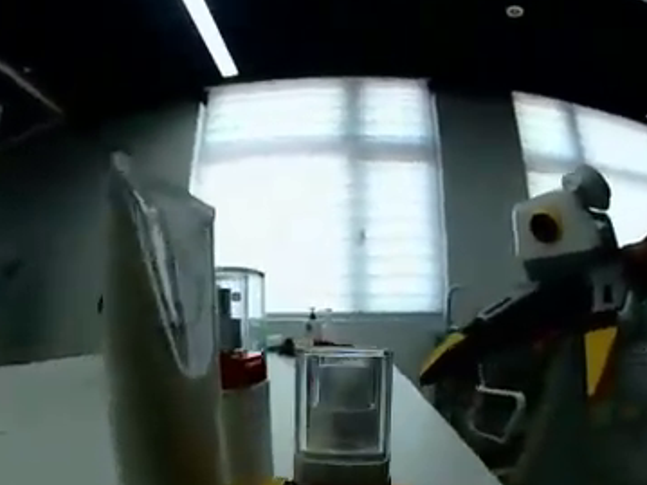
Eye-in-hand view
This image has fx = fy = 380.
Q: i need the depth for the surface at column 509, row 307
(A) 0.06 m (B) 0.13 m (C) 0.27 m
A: (C) 0.27 m
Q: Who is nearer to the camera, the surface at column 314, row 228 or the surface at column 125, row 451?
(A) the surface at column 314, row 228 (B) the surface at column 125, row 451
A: (B) the surface at column 125, row 451
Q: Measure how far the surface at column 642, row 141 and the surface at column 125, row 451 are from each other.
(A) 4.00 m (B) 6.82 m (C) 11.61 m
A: (A) 4.00 m
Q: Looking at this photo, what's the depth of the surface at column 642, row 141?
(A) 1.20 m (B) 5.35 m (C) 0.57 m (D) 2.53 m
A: (D) 2.53 m
